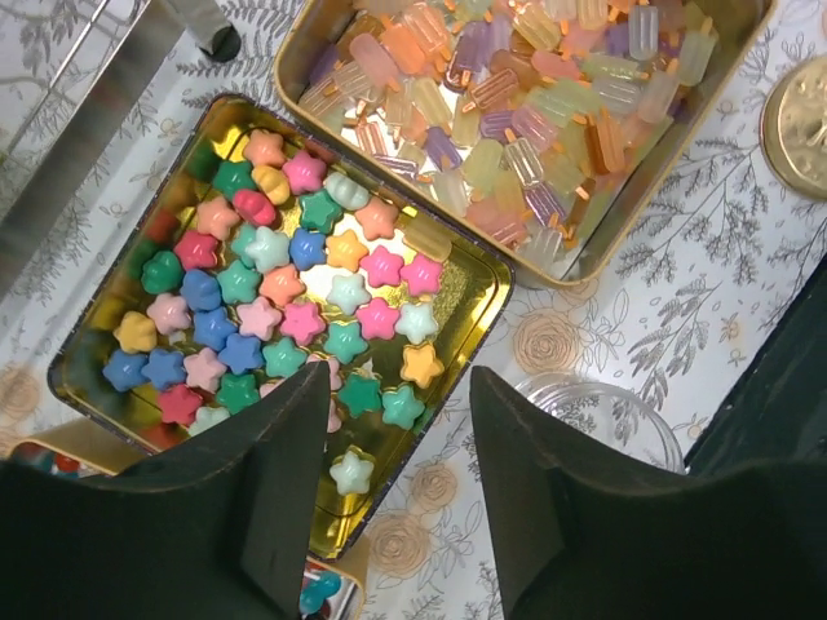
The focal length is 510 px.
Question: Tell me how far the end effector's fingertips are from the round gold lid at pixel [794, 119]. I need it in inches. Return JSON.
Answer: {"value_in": 11.3}

